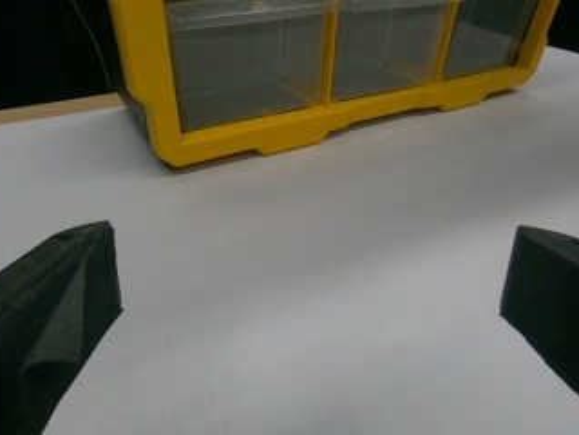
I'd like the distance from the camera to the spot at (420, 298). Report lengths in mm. 183 mm
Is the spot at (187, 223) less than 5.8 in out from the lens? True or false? False
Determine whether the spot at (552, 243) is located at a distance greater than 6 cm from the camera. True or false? True
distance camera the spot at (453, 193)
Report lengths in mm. 258 mm
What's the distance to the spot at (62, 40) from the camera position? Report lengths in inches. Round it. 42 in
